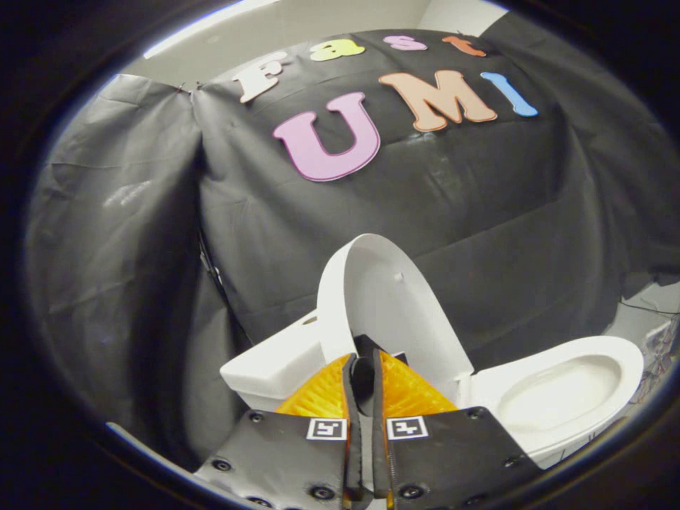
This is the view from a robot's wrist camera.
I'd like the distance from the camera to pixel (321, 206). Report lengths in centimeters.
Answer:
60.3cm
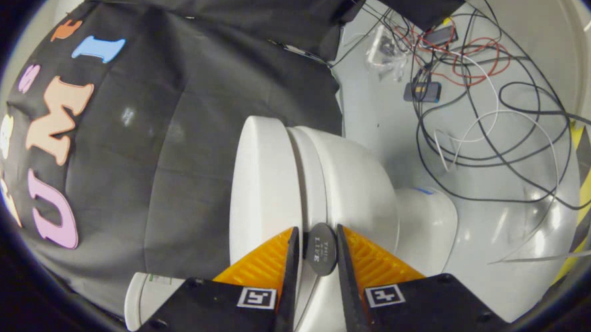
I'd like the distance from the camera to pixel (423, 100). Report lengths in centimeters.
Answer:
46.3cm
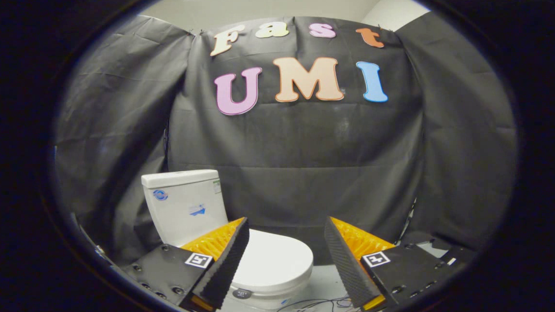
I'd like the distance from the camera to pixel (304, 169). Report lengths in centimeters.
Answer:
75.9cm
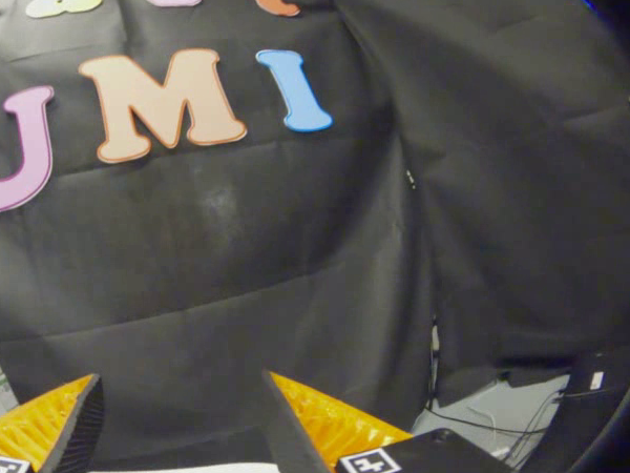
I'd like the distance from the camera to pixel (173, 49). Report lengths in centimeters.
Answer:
68.0cm
